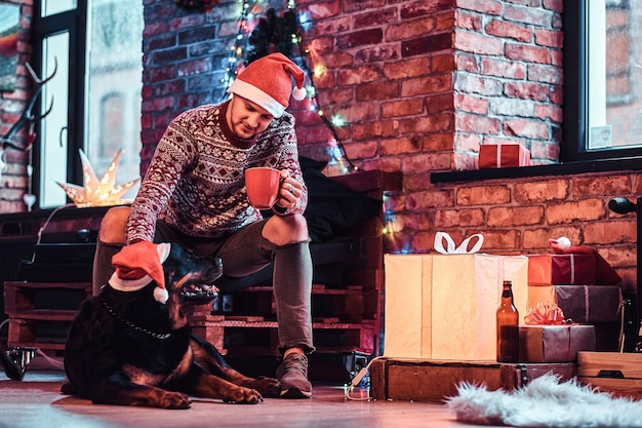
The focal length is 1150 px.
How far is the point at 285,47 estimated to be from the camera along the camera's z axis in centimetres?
495

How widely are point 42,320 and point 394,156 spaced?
1.62m

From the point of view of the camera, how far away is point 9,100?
662 centimetres

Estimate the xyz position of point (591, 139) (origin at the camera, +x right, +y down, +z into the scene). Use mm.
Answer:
(1056, -292, 4492)

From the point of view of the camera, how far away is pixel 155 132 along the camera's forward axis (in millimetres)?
5547

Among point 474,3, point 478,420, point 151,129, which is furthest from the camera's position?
point 151,129

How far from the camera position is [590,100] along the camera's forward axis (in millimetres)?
4527

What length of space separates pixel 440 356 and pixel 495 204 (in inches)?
39.7

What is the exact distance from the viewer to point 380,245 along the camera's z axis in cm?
455

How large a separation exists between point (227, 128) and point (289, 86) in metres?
0.24

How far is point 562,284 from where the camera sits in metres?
3.79

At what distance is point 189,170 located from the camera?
3.67 m

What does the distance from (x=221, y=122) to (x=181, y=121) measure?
0.13m

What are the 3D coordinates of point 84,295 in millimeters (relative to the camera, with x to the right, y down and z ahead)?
(-1047, 359, 5094)

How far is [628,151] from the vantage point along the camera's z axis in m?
4.30

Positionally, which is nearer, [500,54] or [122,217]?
[122,217]

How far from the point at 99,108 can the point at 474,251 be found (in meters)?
3.44

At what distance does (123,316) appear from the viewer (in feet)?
10.3

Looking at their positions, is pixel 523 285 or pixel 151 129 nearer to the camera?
pixel 523 285

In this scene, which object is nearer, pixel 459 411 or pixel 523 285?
pixel 459 411

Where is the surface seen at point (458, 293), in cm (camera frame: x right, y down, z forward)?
(41, 23, 341)

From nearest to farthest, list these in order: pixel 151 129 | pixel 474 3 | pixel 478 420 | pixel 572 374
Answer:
pixel 478 420, pixel 572 374, pixel 474 3, pixel 151 129

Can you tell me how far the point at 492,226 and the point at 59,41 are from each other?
132 inches
